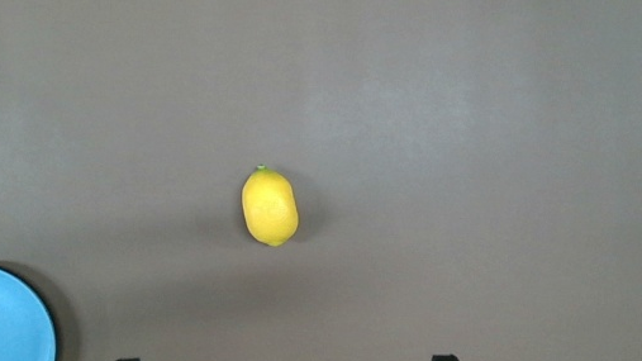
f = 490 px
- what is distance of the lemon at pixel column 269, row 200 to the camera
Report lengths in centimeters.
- About 53.1 centimeters.
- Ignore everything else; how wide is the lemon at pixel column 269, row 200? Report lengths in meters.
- About 0.058 meters.
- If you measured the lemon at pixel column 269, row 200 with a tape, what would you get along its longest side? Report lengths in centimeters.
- 9.2 centimeters end to end.
